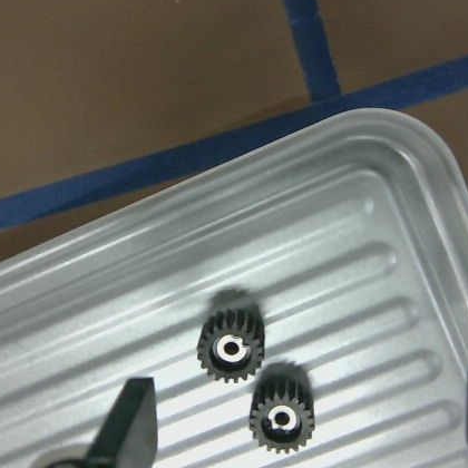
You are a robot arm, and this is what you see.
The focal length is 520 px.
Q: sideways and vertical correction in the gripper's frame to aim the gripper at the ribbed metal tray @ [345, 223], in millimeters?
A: It's 13 mm right and 49 mm up in the gripper's frame.
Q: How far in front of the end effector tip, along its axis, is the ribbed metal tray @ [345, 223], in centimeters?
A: 1.4 cm in the pointing direction.
